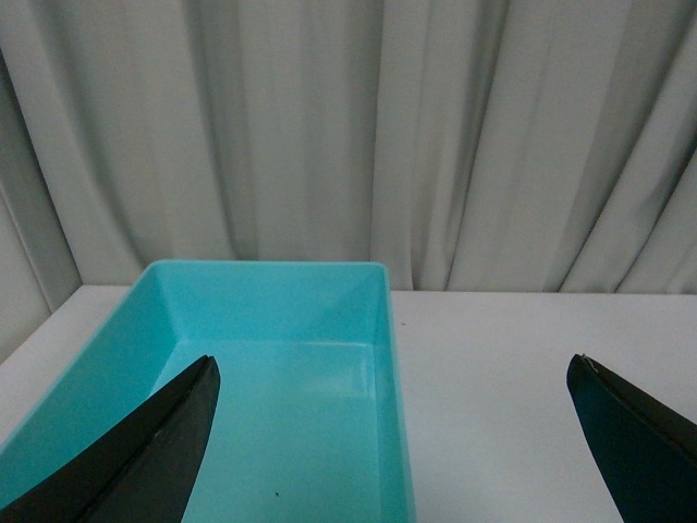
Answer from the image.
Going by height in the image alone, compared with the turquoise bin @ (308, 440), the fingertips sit higher.
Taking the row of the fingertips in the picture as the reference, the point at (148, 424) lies below it.
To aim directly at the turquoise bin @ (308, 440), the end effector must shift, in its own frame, down.
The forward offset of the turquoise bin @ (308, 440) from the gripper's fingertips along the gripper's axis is 0.176m.
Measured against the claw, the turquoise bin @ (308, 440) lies left.
